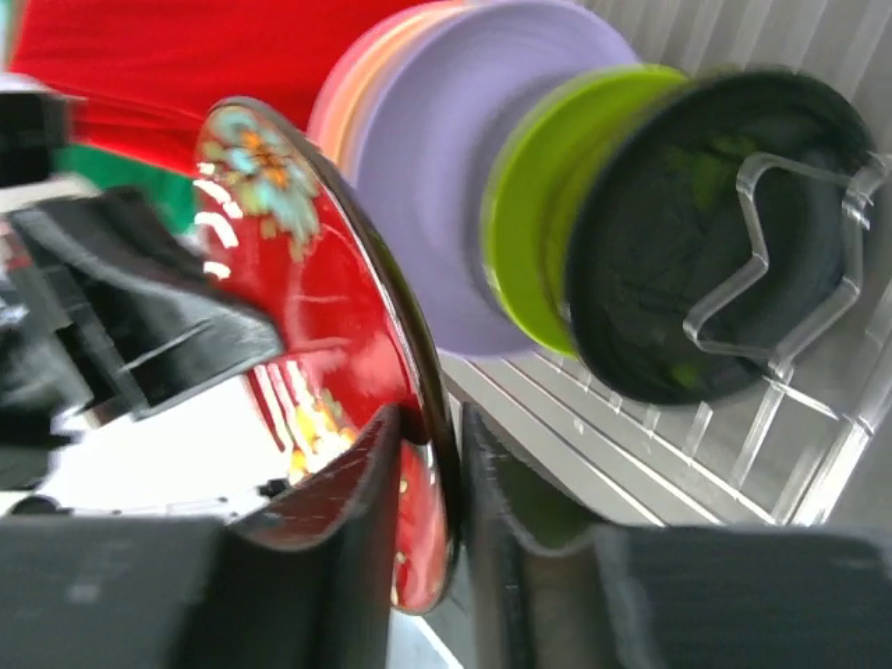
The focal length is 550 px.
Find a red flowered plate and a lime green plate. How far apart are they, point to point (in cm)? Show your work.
Red flowered plate: pixel (293, 244), depth ≈ 16.9 cm
Lime green plate: pixel (549, 160), depth ≈ 26.1 cm
Difference across the image ≈ 11.2 cm
Depth difference = 26.1 - 16.9 = 9.2 cm
Distance = √(difference across the image² + depth difference²) = √(11.2² + 9.2²) = 14.5 cm
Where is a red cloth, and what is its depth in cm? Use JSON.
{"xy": [149, 63], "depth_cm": 39.0}
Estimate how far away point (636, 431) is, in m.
0.369
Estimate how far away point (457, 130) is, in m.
0.283
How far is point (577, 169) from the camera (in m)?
0.253
